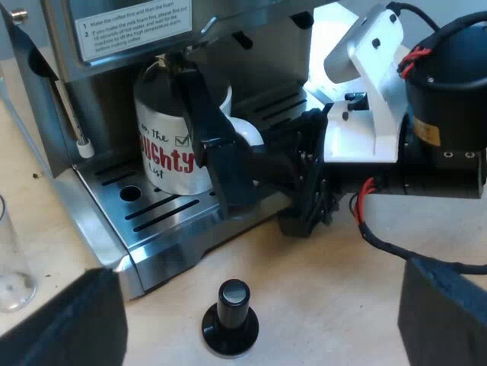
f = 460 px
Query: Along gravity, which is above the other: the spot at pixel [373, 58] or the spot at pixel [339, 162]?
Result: The spot at pixel [373, 58] is higher.
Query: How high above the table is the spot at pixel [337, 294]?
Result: Its height is 0.0 inches.
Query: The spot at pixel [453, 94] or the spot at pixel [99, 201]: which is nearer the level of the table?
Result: It's the spot at pixel [99, 201].
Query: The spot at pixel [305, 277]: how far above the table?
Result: It's 0.0 inches up.
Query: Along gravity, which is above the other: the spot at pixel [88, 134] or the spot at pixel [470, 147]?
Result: It's the spot at pixel [470, 147].
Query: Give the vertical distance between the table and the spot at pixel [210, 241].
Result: It's 1.3 inches up.
